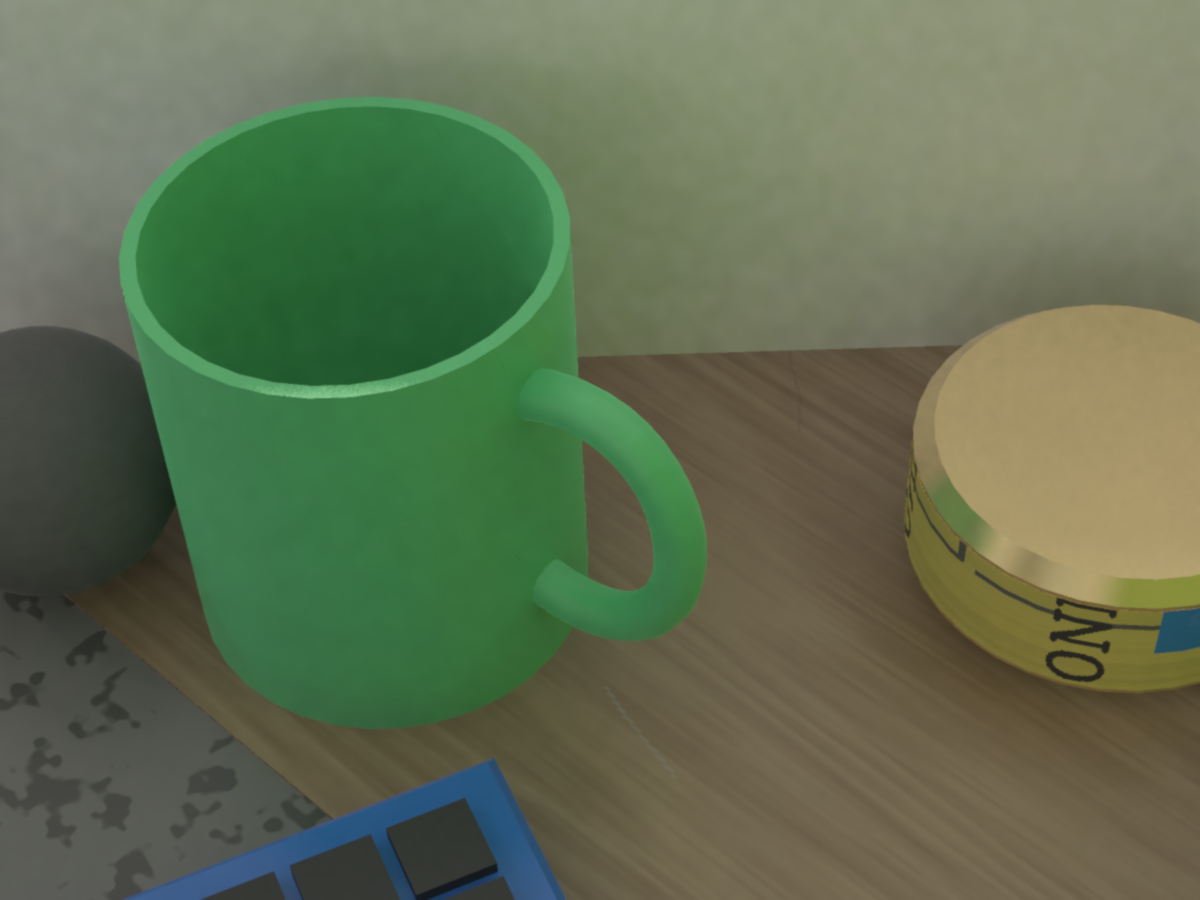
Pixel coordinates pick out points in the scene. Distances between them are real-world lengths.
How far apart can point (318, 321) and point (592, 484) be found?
71mm

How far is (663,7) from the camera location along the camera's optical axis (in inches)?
17.96

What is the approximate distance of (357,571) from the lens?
42.0 cm

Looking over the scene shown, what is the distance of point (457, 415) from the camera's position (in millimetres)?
398

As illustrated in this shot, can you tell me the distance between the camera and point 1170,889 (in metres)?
0.425

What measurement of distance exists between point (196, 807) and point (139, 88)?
0.149 metres

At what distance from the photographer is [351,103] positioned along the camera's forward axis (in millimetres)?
442

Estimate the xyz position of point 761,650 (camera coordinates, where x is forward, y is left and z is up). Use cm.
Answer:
(46.7, -3.4, -4.2)

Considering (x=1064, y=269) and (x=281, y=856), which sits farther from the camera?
(x=1064, y=269)

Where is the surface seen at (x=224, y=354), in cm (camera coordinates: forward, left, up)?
(46.6, 7.8, 2.0)

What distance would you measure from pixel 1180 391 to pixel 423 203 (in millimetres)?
161

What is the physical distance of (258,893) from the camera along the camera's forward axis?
0.411 meters

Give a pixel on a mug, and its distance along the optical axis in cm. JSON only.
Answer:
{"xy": [405, 481], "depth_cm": 40.4}

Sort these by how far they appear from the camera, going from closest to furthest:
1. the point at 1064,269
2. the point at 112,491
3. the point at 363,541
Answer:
the point at 363,541, the point at 112,491, the point at 1064,269

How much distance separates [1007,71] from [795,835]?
0.164 meters

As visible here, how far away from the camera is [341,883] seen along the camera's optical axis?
412 millimetres

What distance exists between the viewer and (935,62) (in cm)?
46.7

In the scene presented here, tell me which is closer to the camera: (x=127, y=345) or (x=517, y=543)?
(x=517, y=543)
